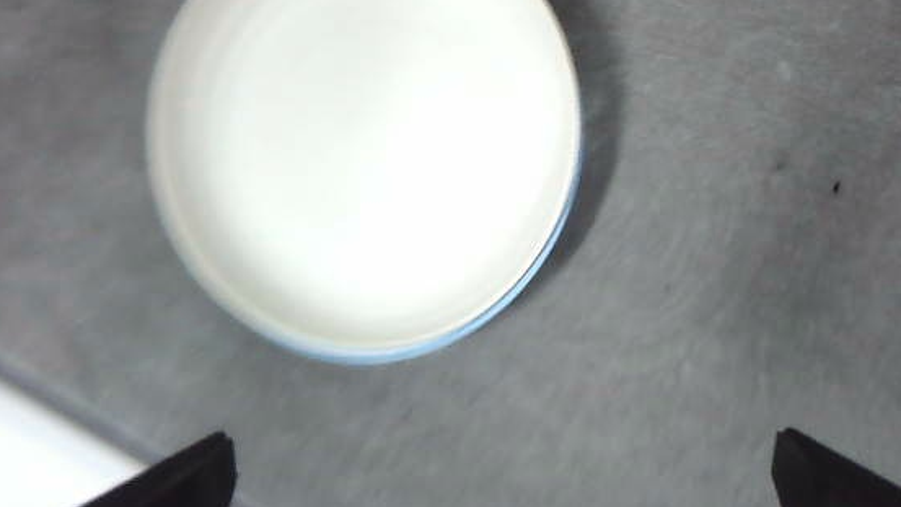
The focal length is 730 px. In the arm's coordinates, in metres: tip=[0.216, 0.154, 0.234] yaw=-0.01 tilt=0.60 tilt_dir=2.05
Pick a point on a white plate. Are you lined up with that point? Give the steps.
White plate: pixel (365, 126)
Spot straight below the gripper: (647, 415)
Error right in the picture ≈ -0.130 m
Error up in the picture ≈ 0.136 m
Picture right, in the arm's axes = (cos(yaw), sin(yaw)) = (cos(-0.01), sin(-0.01)) = (1.000, -0.010)
Picture up, in the arm's axes = (-sin(yaw), cos(yaw)) = (0.010, 1.000)
Move = error right * picture right + error up * picture up = -0.130 * (1.000, -0.010) + 0.136 * (0.010, 1.000) = (-0.129, 0.137) m
Goal = tip + move = (0.216, 0.154) + (-0.129, 0.137) = (0.087, 0.291) m
Distance to move = sqrt((-0.129)^2 + 0.137^2) = 0.188 m
Lined up (within 0.02 m)? 0.188 >= 0.02, so no
